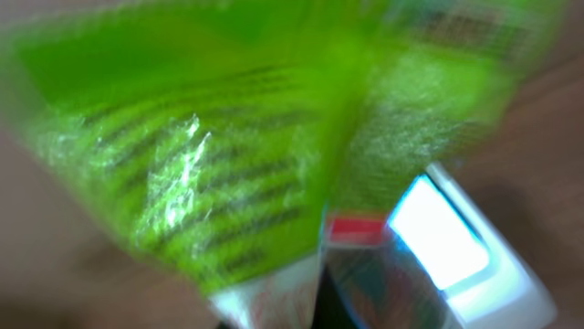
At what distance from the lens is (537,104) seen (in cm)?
29.1

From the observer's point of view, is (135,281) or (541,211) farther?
(135,281)

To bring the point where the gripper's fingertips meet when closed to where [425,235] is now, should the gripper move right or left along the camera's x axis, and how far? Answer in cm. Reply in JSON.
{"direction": "right", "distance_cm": 9.8}

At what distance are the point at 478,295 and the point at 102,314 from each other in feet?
2.284

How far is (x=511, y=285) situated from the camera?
18.8cm

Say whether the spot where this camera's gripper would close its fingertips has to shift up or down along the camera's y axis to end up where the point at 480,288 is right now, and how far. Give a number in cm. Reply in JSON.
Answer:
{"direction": "down", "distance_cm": 4.7}

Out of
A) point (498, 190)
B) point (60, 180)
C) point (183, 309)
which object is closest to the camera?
point (498, 190)

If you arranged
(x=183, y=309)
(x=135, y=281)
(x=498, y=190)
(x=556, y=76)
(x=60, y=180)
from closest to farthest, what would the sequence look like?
(x=498, y=190)
(x=556, y=76)
(x=60, y=180)
(x=183, y=309)
(x=135, y=281)

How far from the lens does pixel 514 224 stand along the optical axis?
9.82 inches

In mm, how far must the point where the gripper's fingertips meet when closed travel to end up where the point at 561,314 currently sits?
227

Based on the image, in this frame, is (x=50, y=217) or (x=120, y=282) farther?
(x=120, y=282)

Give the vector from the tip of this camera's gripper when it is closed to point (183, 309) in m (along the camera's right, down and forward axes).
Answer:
(-0.170, 0.192, 0.367)

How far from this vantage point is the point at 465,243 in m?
0.202

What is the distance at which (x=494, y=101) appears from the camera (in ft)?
1.056

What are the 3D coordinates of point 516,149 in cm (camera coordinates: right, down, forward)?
(21.5, -1.5, 28.1)

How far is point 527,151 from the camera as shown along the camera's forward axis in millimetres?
274

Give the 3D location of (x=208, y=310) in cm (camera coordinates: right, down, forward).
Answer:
(-12.2, 21.0, 42.7)

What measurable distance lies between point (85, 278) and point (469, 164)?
0.658m

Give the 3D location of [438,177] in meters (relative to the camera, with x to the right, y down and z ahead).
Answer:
(0.112, 0.009, 0.226)

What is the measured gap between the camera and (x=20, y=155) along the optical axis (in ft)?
1.060

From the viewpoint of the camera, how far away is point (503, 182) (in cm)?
27.2

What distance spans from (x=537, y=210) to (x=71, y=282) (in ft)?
2.384

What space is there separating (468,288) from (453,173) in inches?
5.67

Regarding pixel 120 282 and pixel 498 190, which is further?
pixel 120 282

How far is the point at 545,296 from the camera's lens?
0.213 metres

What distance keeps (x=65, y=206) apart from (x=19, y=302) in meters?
0.362

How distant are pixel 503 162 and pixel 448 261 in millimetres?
141
